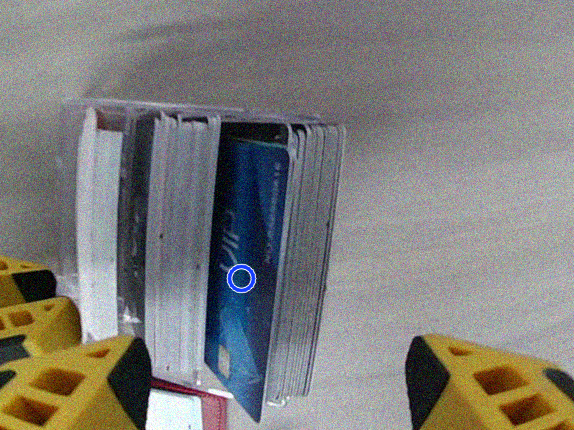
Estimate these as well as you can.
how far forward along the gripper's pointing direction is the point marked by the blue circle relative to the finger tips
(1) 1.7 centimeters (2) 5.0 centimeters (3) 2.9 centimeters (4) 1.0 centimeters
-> (3) 2.9 centimeters
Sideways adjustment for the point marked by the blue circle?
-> 1.5 centimeters left.
